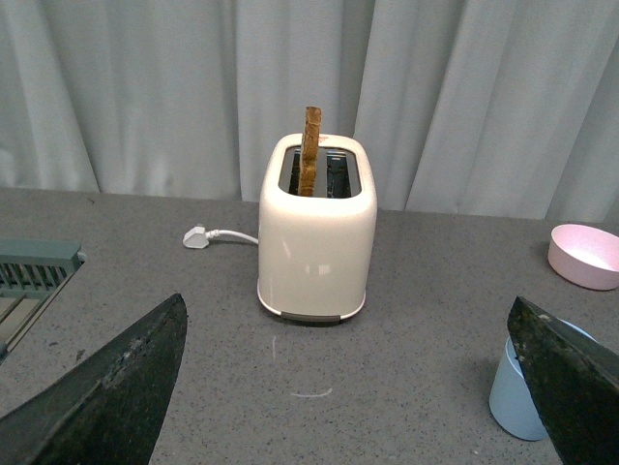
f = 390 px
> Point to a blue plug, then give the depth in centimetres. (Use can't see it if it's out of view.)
can't see it
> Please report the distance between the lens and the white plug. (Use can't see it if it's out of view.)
approximately 58.9 centimeters
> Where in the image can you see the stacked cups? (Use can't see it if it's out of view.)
can't see it
